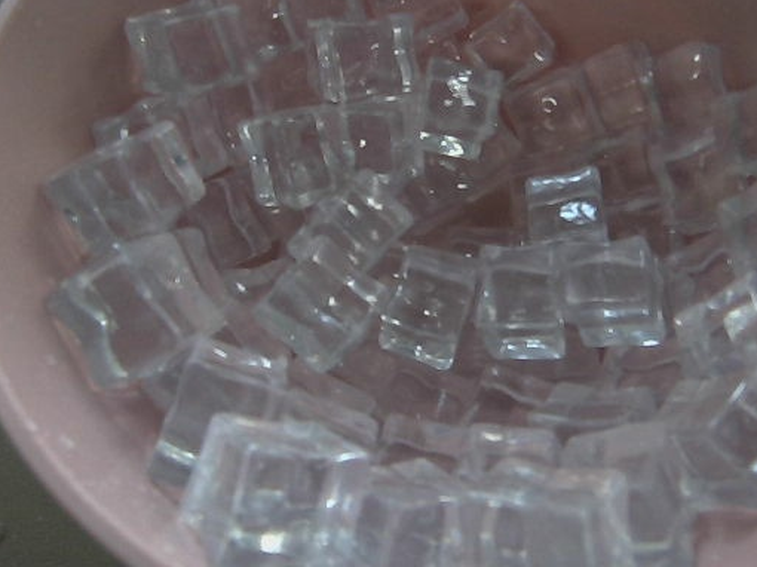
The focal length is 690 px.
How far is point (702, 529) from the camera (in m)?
0.145
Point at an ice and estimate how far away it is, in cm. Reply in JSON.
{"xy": [132, 187], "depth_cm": 17.9}
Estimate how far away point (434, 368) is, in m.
0.198
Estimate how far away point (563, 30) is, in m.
0.230
